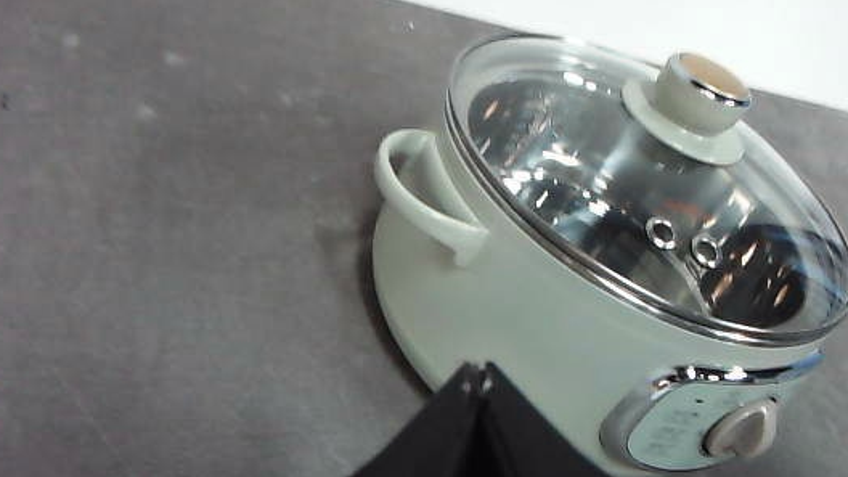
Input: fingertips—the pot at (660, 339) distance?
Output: About 19.5 cm.
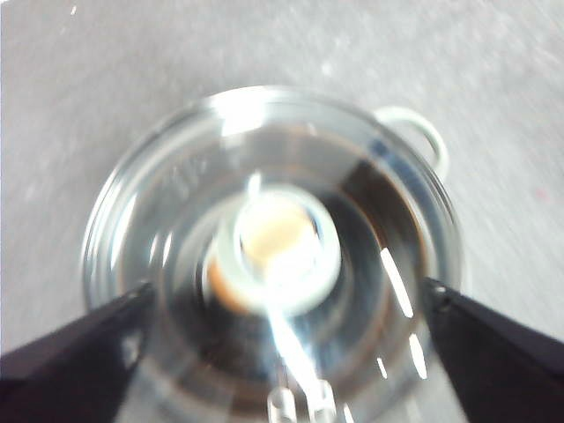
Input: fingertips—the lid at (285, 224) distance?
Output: About 8.7 cm.
